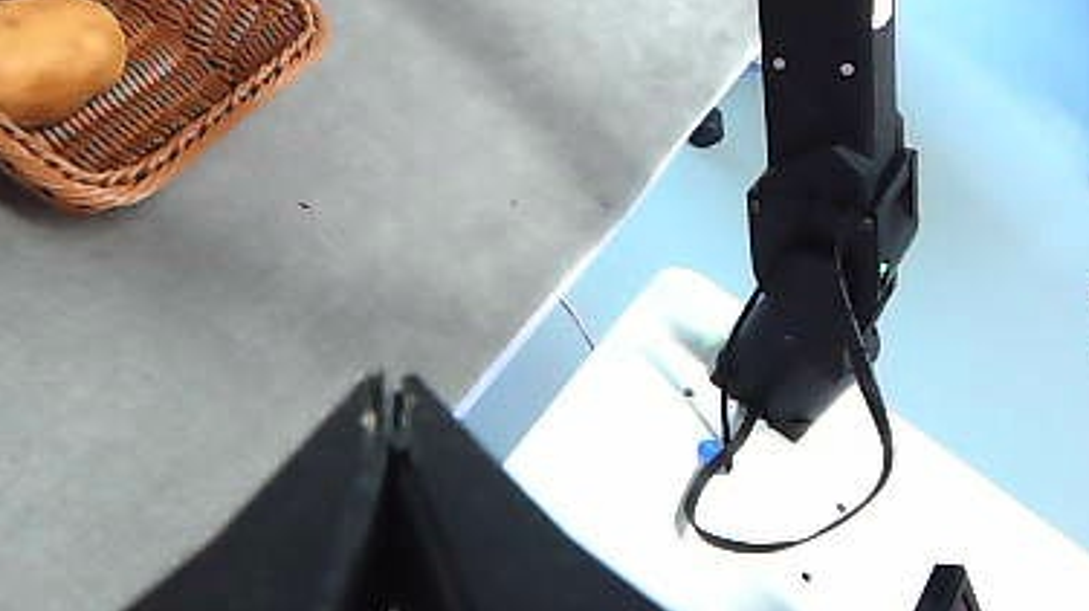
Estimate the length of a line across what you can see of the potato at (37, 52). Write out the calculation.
Actual size: about 6.2 cm
Edges: (2, 0), (75, 108)
Apparent size = sqrt((75 - 2)^2 + (108 - 0)^2) = 130 px
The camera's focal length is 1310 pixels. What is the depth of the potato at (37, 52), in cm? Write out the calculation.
Distance = focal length * actual size / apparent size = 1310 * 6.2 / 130 = 62.5 cm
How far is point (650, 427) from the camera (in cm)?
65.5
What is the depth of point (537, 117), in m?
0.78
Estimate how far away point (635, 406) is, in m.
0.66
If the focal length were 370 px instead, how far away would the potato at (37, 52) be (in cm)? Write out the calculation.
Distance = focal length * actual size / apparent size = 370 * 6.2 / 130 = 17.6 cm
